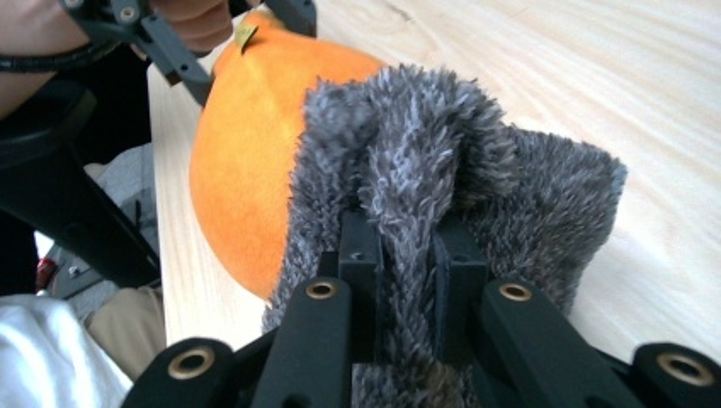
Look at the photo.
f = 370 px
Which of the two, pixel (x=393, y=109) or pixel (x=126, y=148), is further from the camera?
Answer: The farther one is pixel (x=126, y=148).
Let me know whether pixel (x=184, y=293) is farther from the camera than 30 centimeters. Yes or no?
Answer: no
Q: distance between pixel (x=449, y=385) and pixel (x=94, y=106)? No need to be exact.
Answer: The distance is about 40 centimeters.
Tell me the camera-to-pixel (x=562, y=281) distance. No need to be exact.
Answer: Roughly 11 centimeters from the viewpoint.
